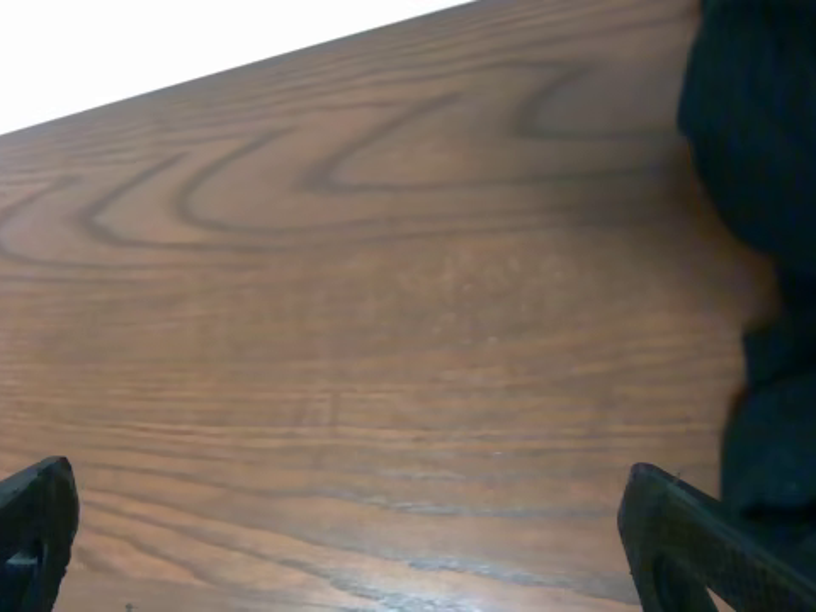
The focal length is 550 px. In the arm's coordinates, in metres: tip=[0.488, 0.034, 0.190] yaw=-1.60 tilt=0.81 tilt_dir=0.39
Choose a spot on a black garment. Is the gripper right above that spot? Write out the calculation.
Black garment: pixel (789, 87)
Spot straight below the gripper: (506, 482)
Offset right in the image ≈ 0.134 m
Offset up in the image ≈ 0.160 m
Image right, in the arm's axes = (cos(yaw), sin(yaw)) = (cos(-1.60), sin(-1.60)) = (-0.029, -1.000)
Image up, in the arm's axes = (-sin(yaw), cos(yaw)) = (1.000, -0.029)
Move = offset right × image right + offset up × image up = 0.134 × (-0.029, -1.000) + 0.160 × (1.000, -0.029) = (0.156, -0.139) m
Target = tip + move = (0.488, 0.034) + (0.156, -0.139) = (0.644, -0.105) m
Length of the move = √(0.156² + (-0.139)²) = 0.209 m
Lined up (within 0.02 m)? 0.209 ≥ 0.02, so no
